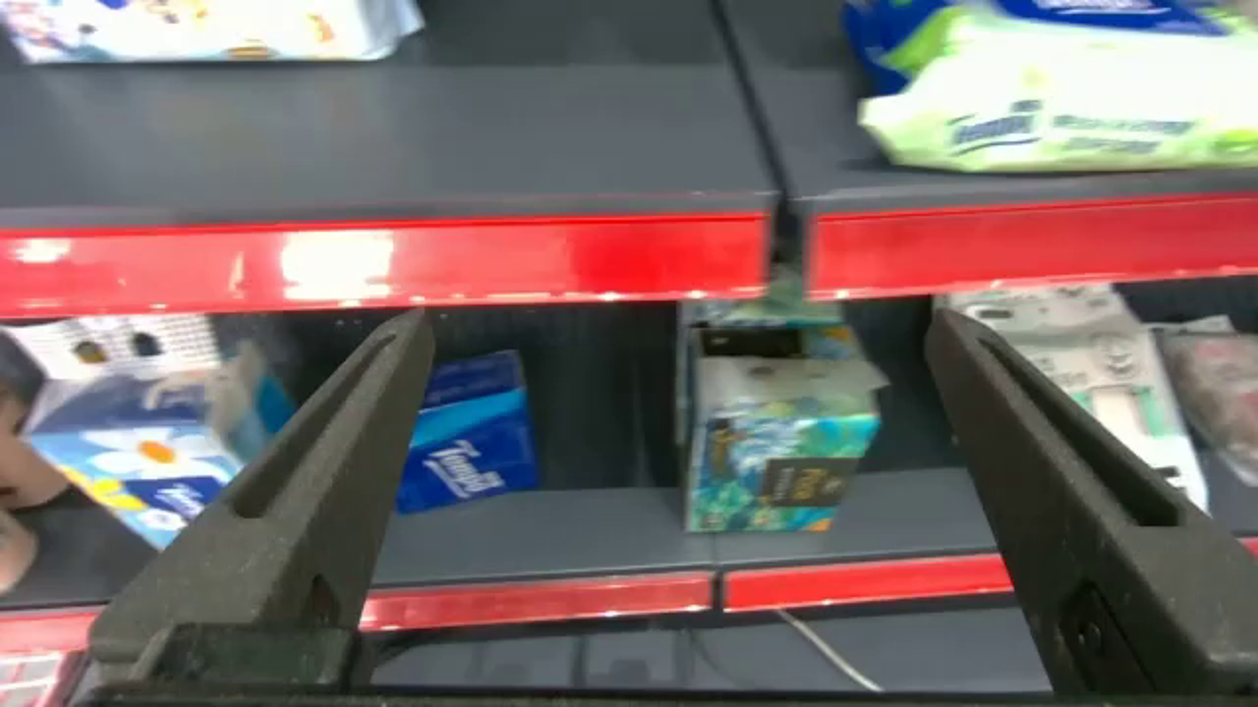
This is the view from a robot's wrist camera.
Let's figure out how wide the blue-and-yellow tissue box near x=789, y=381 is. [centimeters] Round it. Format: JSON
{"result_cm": 14}
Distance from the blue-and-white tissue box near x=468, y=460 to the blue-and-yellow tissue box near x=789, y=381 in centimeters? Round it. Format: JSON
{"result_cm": 30}
